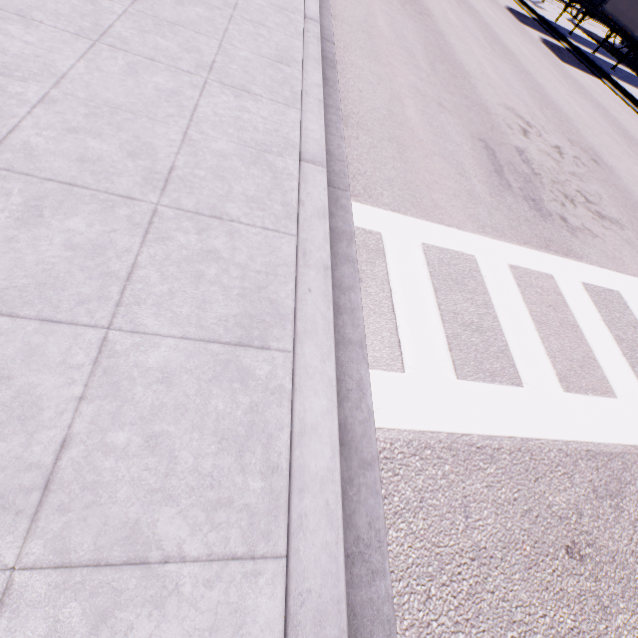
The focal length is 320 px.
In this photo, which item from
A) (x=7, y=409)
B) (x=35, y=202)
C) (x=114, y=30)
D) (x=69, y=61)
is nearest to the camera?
(x=7, y=409)

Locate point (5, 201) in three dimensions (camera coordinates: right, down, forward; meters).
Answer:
(-2.31, -0.86, 2.35)

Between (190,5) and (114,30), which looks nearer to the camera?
(114,30)

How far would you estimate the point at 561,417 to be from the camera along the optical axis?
130 inches

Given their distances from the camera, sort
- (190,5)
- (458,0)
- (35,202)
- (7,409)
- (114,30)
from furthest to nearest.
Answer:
(458,0) > (190,5) > (114,30) > (35,202) > (7,409)

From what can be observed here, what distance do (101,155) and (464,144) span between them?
6217 millimetres

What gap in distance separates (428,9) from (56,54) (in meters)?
14.1

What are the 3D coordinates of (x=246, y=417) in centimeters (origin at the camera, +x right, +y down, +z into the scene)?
(-47, 64, 208)

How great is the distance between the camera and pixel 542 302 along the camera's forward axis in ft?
14.0

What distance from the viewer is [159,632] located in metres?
1.47

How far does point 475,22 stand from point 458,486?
18.6m

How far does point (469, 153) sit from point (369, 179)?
295cm

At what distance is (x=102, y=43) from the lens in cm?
379

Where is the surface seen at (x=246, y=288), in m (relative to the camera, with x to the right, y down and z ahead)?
(-0.59, -0.25, 2.60)

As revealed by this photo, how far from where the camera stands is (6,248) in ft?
7.12

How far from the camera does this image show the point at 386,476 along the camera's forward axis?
7.97ft

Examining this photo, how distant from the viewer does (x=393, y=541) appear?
2205 mm

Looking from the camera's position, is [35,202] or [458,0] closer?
[35,202]

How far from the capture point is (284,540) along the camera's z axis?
1.79m

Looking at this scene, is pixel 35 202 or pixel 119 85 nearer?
pixel 35 202

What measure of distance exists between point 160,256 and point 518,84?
12967 mm

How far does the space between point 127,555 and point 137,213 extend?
2380mm

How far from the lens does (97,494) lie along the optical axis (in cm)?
165
